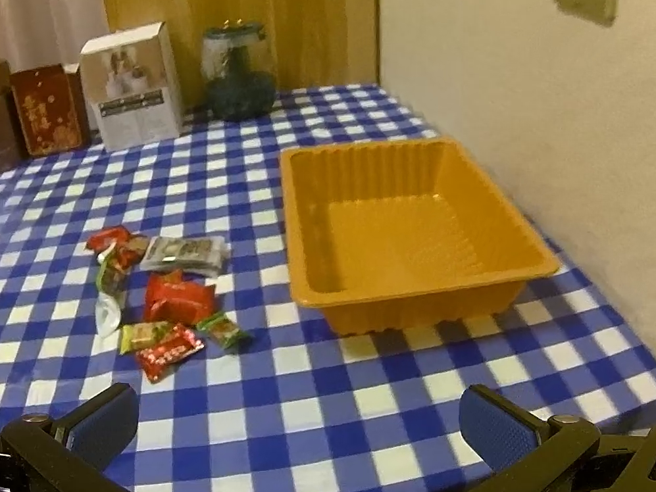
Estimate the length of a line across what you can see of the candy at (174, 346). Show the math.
Physical size ≈ 5.5 cm
Opposite edges: (142, 370), (194, 332)
Size in the image = √((194 - 142)² + (370 - 332)²) = 64 px
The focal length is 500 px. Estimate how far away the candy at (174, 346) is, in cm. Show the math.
Depth = focal length · physical size / size in the image = 500 · 5.5 / 64 = 43.0 cm
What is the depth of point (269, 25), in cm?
84.0
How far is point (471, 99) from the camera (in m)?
0.607
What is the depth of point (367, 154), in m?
0.562
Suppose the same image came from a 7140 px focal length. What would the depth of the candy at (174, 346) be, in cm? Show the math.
Depth = focal length · physical size / size in the image = 7140 · 5.5 / 64 = 613.6 cm
